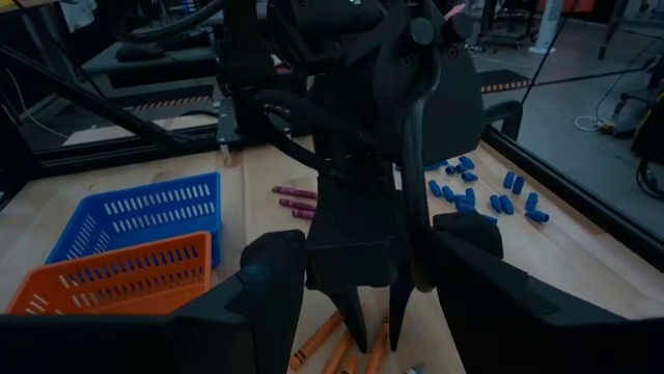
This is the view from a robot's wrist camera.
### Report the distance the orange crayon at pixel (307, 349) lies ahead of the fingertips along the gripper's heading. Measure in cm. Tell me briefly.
12 cm or so.

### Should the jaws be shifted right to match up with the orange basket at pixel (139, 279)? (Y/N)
N.

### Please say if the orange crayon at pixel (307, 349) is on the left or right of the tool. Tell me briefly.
Easy: left.

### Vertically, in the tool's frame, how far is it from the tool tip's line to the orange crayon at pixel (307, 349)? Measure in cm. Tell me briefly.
A correction of 17 cm down.

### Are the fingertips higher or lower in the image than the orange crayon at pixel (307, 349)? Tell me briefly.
In the image, the fingertips appear higher than the orange crayon at pixel (307, 349).

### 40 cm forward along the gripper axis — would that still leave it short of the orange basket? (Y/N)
N.

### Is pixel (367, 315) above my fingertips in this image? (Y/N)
N.

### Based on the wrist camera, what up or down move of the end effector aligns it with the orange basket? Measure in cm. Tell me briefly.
A correction of 14 cm down.

